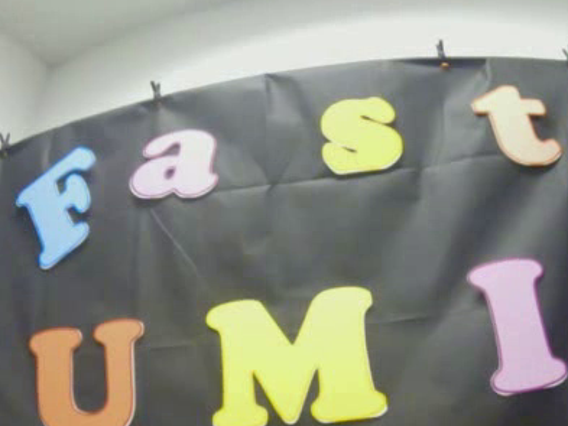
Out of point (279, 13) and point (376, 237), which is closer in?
point (376, 237)
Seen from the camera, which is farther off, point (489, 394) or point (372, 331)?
point (372, 331)
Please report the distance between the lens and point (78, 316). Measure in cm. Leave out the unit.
98.4
